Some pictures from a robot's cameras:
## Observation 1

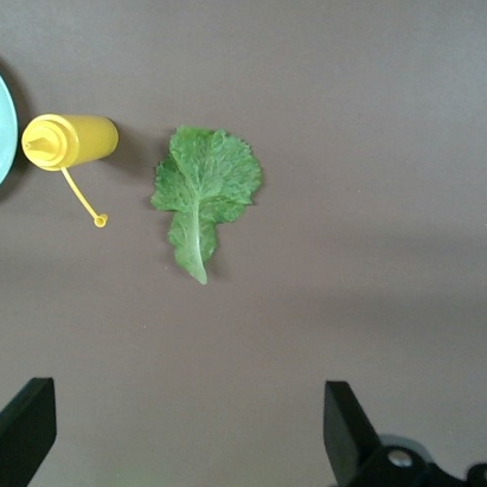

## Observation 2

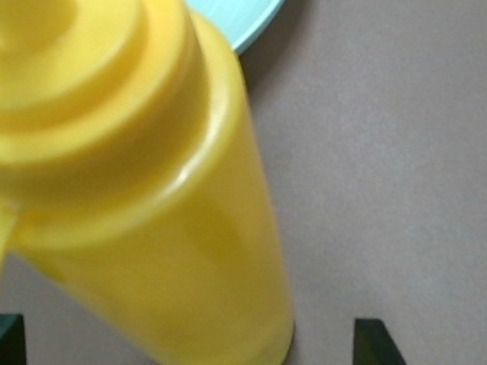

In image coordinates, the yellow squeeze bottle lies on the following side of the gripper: left.
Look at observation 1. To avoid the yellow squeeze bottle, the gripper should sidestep right.
